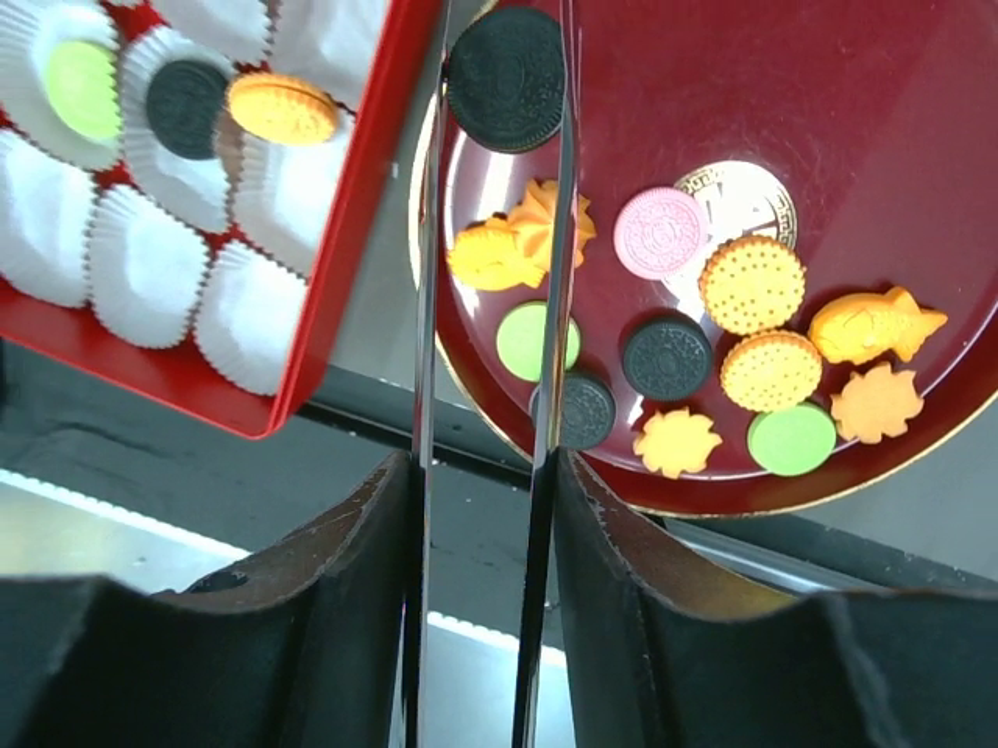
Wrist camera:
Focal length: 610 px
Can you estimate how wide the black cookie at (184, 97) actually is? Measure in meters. Approximately 0.037 m.
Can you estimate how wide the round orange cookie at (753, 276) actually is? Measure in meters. Approximately 0.047 m.
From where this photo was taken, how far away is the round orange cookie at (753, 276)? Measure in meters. Approximately 0.295 m.
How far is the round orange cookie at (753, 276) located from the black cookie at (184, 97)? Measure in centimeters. Approximately 29.1 cm.
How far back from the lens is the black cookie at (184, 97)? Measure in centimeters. Approximately 29.5 cm.
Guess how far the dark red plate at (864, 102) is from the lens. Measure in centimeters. Approximately 27.2 cm.
